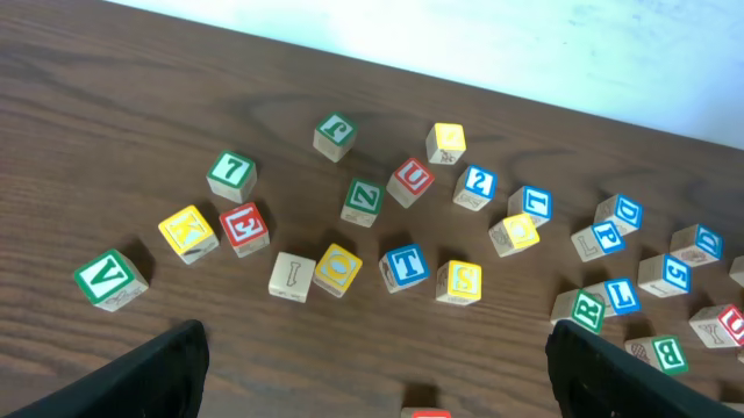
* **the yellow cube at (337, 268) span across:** 29 millimeters.
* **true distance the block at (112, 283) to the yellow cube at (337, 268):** 159 millimeters.
